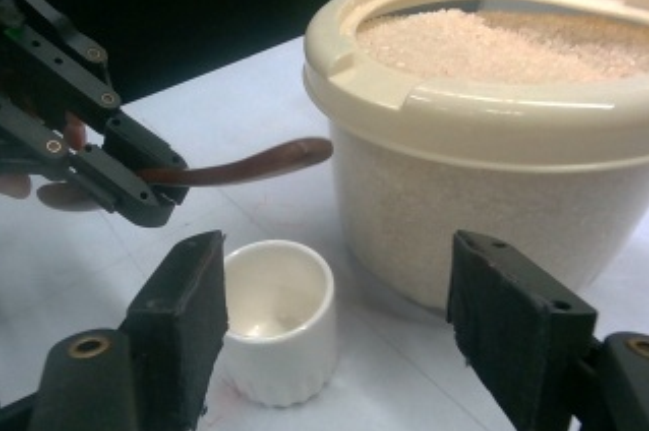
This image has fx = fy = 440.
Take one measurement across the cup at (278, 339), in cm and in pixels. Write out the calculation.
Real size ≈ 8.6 cm
Opposite edges: (278, 240), (278, 405)
Size in the image = 405 - 240 = 165 px
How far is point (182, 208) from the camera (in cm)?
37.1
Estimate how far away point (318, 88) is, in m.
0.20
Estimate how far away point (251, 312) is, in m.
0.26
